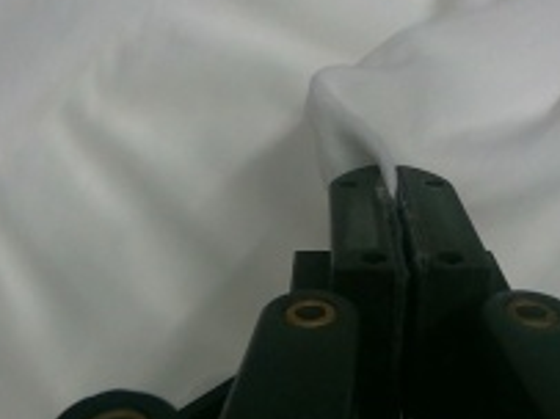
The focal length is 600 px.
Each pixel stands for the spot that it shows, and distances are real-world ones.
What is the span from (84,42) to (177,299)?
0.09 m

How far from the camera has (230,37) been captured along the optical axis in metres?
0.20

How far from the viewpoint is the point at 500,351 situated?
6.7 cm

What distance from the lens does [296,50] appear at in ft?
0.64

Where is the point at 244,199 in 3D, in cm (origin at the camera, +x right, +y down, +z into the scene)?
(-1.0, -0.3, 17.2)

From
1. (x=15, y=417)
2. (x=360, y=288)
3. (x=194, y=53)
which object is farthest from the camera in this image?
(x=194, y=53)

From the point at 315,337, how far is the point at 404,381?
0.91 inches

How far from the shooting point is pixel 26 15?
190 mm

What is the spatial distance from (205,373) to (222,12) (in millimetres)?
117

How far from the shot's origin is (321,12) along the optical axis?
203 millimetres

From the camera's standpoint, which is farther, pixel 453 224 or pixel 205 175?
pixel 205 175

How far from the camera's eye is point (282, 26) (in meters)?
0.20

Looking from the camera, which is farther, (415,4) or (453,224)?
(415,4)

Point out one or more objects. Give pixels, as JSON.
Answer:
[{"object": "white dress", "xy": [368, 122]}]

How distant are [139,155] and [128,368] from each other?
0.06 metres

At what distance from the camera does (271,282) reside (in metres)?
0.16

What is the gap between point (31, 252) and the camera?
0.16 meters

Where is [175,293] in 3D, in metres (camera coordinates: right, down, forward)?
(-0.027, 0.022, 0.160)
